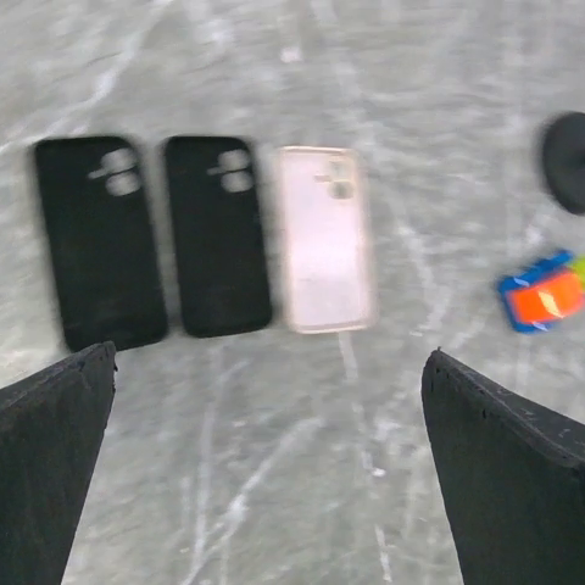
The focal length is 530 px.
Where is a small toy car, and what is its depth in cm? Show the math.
Position in the image: (542, 293)
Edge pixels: (536, 262), (565, 317)
Apparent size = √((565 − 536)² + (317 − 262)²) = 62 px
Physical size ≈ 5.8 cm
Depth = focal length × physical size ÷ apparent size = 530 × 5.8 ÷ 62 = 49.6 cm
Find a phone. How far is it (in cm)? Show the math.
Position in the image: (94, 201)
Edge pixels: (83, 138), (119, 349)
Apparent size = √((119 − 83)² + (349 − 138)²) = 214 px
Physical size ≈ 15.3 cm
Depth = focal length × physical size ÷ apparent size = 530 × 15.3 ÷ 214 = 37.9 cm
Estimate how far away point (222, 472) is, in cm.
38.7
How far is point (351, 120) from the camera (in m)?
0.46
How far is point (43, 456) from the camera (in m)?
0.11
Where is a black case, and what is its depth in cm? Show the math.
Position in the image: (216, 213)
Edge pixels: (207, 136), (229, 334)
Apparent size = √((229 − 207)² + (334 − 136)²) = 199 px
Physical size ≈ 15.3 cm
Depth = focal length × physical size ÷ apparent size = 530 × 15.3 ÷ 199 = 40.7 cm
